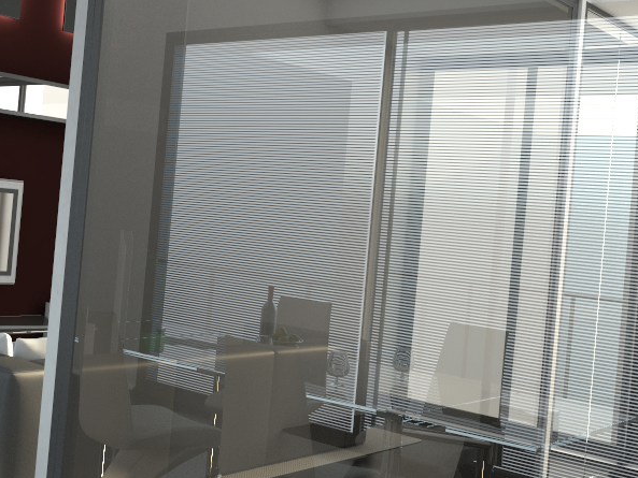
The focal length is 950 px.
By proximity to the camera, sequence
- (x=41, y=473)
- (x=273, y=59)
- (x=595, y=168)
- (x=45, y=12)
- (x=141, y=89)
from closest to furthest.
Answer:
(x=595, y=168), (x=273, y=59), (x=141, y=89), (x=41, y=473), (x=45, y=12)

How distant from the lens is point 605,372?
1.68 metres

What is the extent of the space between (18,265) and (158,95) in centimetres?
553

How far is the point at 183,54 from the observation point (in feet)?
7.63

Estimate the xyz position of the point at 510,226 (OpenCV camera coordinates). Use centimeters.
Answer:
(35, -2, 179)

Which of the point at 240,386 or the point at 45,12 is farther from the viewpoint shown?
the point at 45,12

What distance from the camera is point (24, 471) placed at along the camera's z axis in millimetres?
3986

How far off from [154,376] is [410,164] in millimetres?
873

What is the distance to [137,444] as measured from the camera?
237cm

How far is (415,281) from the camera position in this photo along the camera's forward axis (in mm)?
1911

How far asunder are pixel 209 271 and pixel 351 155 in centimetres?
48

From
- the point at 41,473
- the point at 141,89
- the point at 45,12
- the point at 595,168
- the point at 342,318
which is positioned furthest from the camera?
the point at 45,12

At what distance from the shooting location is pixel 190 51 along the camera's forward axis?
7.58 ft

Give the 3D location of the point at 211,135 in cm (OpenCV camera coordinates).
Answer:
(-26, -25, 226)

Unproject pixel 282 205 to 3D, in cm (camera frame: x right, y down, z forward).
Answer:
(-8, -7, 212)

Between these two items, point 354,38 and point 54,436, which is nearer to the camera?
point 354,38

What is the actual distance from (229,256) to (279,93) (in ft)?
1.29

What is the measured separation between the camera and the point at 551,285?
1.74 metres

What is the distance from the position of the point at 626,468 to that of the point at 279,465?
2.48 ft

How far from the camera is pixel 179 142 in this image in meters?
2.32

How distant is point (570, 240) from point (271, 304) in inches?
27.5

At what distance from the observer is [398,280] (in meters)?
1.93

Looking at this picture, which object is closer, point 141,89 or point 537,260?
point 537,260
